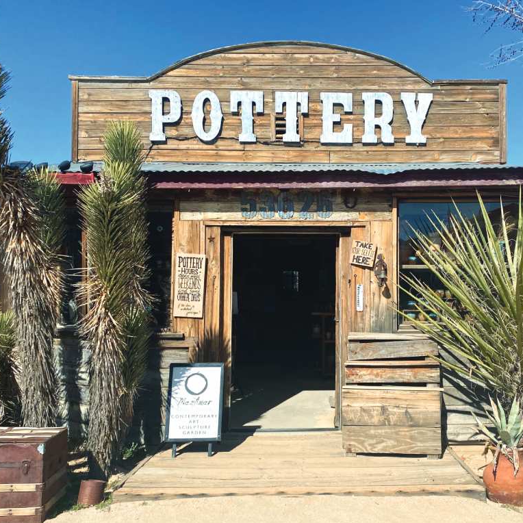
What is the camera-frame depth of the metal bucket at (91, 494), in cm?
423.8
